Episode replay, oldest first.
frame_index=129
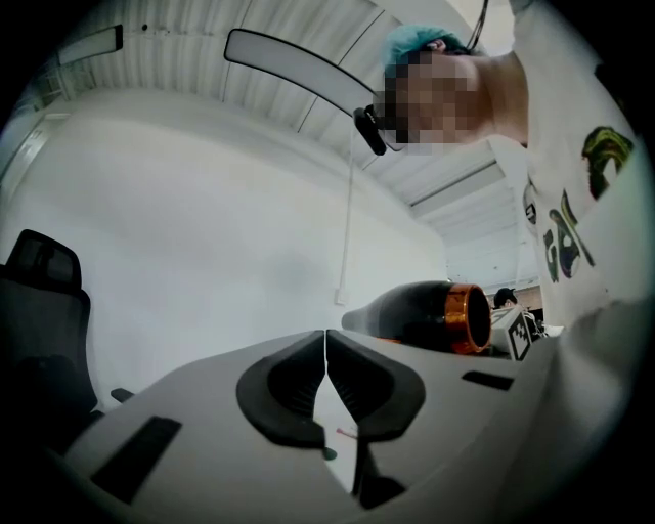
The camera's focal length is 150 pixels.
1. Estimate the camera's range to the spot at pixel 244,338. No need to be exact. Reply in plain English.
The spot at pixel 244,338 has a depth from the camera of 633 millimeters.
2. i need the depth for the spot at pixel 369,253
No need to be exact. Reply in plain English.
The picture puts the spot at pixel 369,253 at a depth of 1215 millimeters.
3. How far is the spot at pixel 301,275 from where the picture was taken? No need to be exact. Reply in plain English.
In this image, the depth of the spot at pixel 301,275 is roughly 876 millimeters.
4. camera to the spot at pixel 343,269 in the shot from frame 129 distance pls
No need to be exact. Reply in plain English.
The spot at pixel 343,269 in the shot from frame 129 sits 1035 millimeters from the camera.
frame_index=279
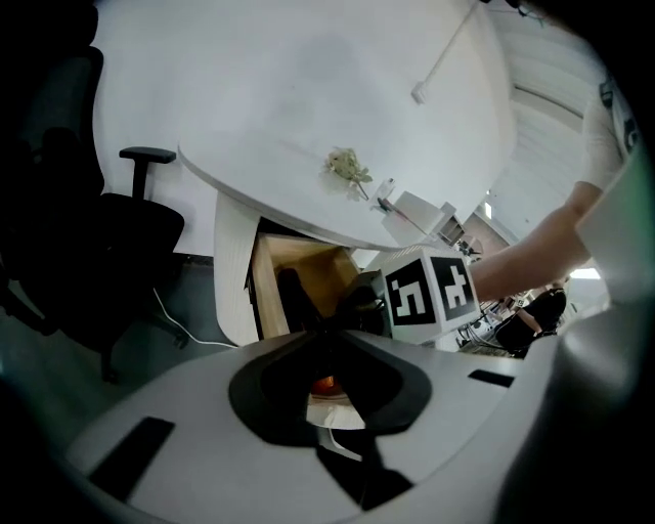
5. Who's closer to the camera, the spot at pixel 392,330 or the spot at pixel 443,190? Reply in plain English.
Between the spot at pixel 392,330 and the spot at pixel 443,190, the lens is nearest to the spot at pixel 392,330.
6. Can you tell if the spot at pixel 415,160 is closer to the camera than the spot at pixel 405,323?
nope
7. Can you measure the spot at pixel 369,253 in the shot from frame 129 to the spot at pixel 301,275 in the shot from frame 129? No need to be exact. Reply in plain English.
The spot at pixel 301,275 in the shot from frame 129 lies at a distance from the spot at pixel 369,253 in the shot from frame 129 of about 609 millimeters.
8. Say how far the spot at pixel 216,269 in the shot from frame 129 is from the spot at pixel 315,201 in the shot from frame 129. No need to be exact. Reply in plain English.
The distance of the spot at pixel 216,269 in the shot from frame 129 from the spot at pixel 315,201 in the shot from frame 129 is about 782 millimeters.
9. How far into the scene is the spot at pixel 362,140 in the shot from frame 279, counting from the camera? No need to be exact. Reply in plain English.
The depth of the spot at pixel 362,140 in the shot from frame 279 is 556 millimeters.
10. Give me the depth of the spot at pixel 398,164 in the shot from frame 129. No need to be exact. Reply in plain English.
Seen from the camera, the spot at pixel 398,164 in the shot from frame 129 lies at a depth of 1385 millimeters.
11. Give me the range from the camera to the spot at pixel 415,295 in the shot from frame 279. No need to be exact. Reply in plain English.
From where the picture was taken, the spot at pixel 415,295 in the shot from frame 279 is about 116 millimeters away.
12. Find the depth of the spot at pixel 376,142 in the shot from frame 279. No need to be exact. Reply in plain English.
Relative to the camera, the spot at pixel 376,142 in the shot from frame 279 sits at a depth of 584 millimeters.
